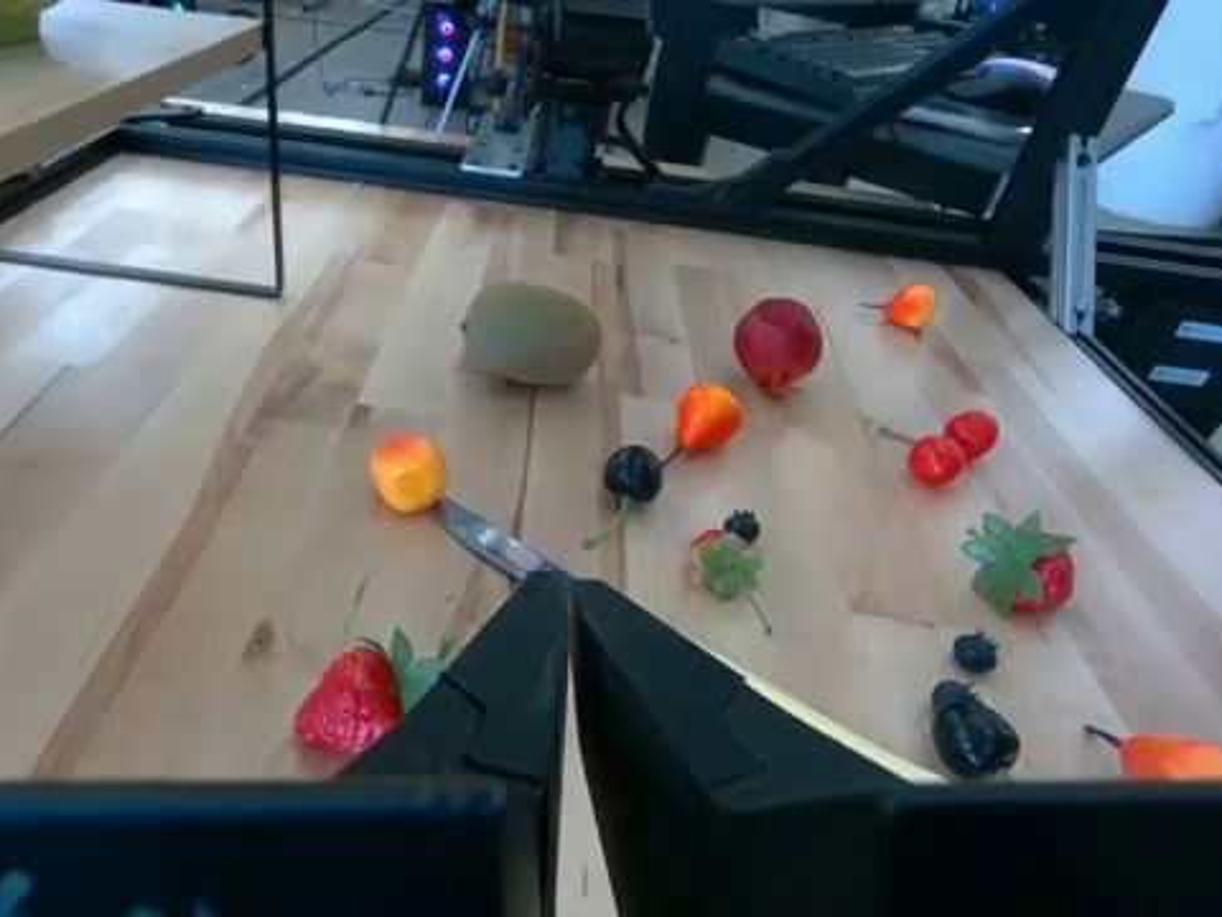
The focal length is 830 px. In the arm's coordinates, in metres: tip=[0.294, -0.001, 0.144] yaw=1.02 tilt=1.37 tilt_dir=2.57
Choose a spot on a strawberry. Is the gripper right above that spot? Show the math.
Strawberry: at (1027, 561)
Going straight down, the gripper lands: below the image
Gap right in the image ≈ 0.213 m
Gap up in the image ≈ 0.173 m
Image right, in the arm's axes = (cos(yaw), sin(yaw)) = (cos(1.02), sin(1.02)) = (0.523, 0.852)
Image up, in the arm's axes = (-sin(yaw), cos(yaw)) = (-0.852, 0.523)
Move = gap right × image right + gap up × image up = 0.213 × (0.523, 0.852) + 0.173 × (-0.852, 0.523) = (-0.036, 0.272) m
New position = tip + move = (0.294, -0.001) + (-0.036, 0.272) = (0.258, 0.271) m
Length of the move = √((-0.036)² + 0.272²) = 0.274 m
Lined up (within 0.02 m)? 0.274 ≥ 0.02, so no
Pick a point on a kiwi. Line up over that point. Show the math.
Kiwi: at (528, 327)
Going straight down, the gripper lands: below the image
Gap right in the image ≈ 0.016 m
Gap up in the image ≈ 0.307 m
Image right, in the arm's axes = (cos(yaw), sin(yaw)) = (cos(1.02), sin(1.02)) = (0.523, 0.852)
Image up, in the arm's axes = (-sin(yaw), cos(yaw)) = (-0.852, 0.523)
Move = gap right × image right + gap up × image up = 0.016 × (0.523, 0.852) + 0.307 × (-0.852, 0.523) = (-0.253, 0.174) m
New position = tip + move = (0.294, -0.001) + (-0.253, 0.174) = (0.041, 0.173) m
Length of the move = √((-0.253)² + 0.174²) = 0.307 m
Lined up before moving (within 0.02 m)? 0.307 ≥ 0.02, so no
